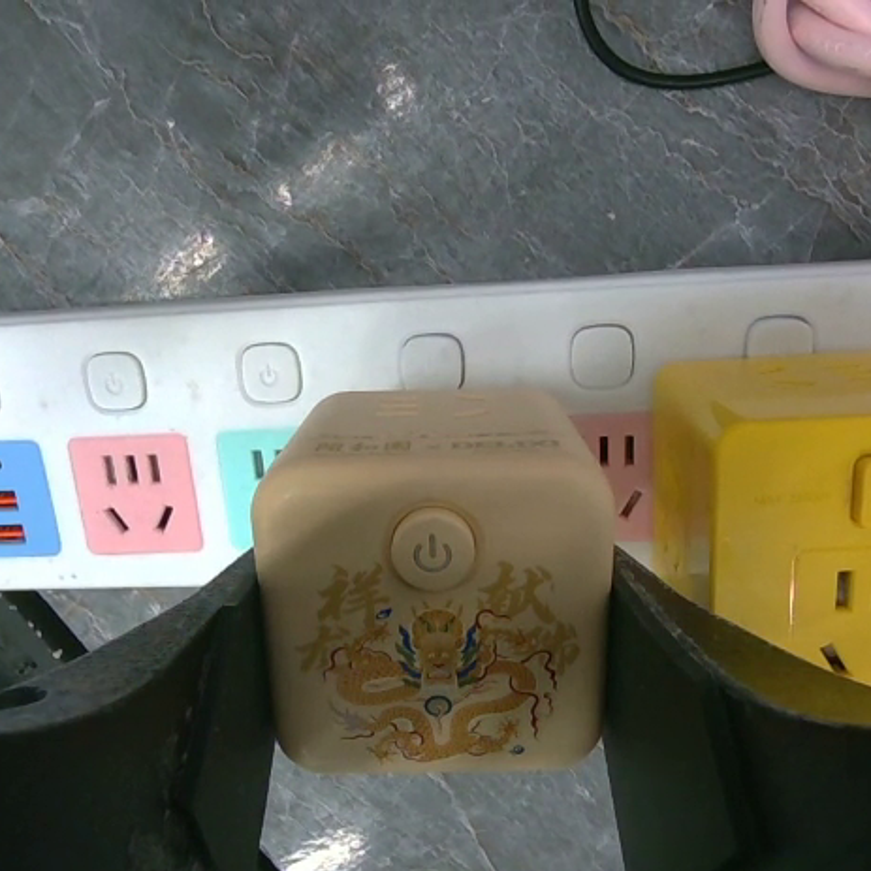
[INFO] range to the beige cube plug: 110 mm
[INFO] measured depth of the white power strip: 197 mm
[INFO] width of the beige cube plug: 54 mm
